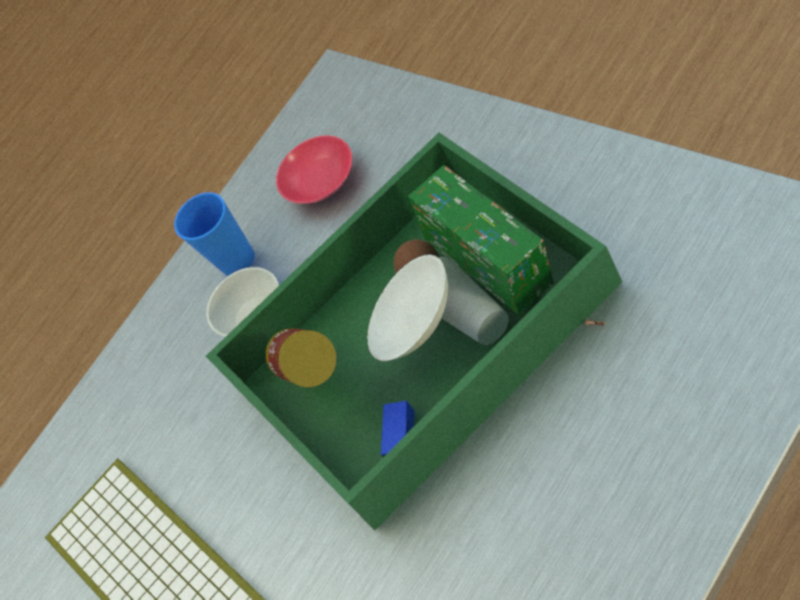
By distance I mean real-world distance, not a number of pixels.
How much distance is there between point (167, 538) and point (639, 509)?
55.7 cm

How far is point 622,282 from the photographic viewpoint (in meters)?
1.536

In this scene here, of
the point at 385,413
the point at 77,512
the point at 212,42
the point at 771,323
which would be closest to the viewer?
the point at 771,323

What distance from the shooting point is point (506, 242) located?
1.475 meters

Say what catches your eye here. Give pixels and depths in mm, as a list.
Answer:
- bowl (408,309): 1568 mm

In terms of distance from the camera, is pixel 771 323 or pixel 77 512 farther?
pixel 77 512

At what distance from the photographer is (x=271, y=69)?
118.48 inches

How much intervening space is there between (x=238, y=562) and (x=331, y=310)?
0.336m

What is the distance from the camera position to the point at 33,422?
106.67 inches

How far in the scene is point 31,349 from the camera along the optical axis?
2824 millimetres

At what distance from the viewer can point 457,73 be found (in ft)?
9.122

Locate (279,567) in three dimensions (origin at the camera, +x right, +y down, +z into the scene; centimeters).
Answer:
(-13.6, 30.1, 150.7)

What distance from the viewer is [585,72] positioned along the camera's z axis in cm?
264.7

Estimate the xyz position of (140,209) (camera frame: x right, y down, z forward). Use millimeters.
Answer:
(-568, -198, 2927)

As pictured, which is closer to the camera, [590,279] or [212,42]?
[590,279]

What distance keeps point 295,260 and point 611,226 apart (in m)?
0.421

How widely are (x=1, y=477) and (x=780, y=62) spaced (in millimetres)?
1706

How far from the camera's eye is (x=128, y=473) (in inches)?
64.71
